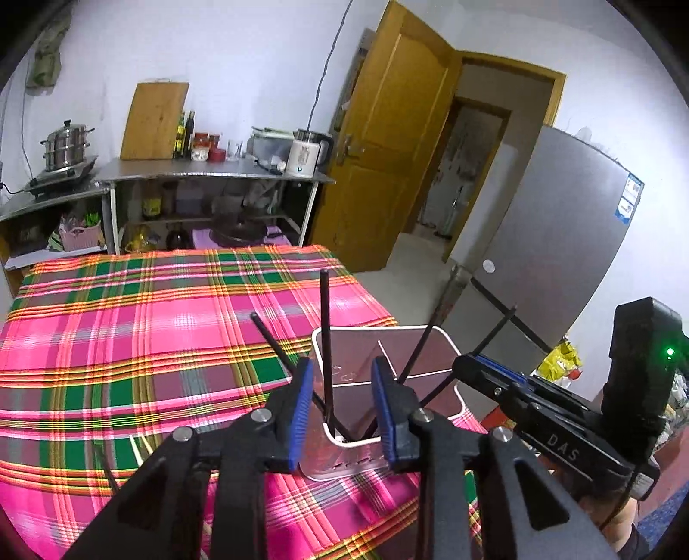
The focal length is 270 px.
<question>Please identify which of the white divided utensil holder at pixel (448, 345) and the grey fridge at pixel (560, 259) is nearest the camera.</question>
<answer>The white divided utensil holder.</answer>
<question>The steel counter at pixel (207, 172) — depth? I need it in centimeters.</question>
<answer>About 93.7 centimeters.</answer>
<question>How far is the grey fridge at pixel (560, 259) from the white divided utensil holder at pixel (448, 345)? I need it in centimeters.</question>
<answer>About 85.2 centimeters.</answer>
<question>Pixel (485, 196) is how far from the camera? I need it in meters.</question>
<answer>About 2.371 meters.</answer>
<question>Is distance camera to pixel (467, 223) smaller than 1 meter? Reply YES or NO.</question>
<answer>NO.</answer>
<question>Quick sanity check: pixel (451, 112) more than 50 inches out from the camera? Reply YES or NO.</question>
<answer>YES.</answer>
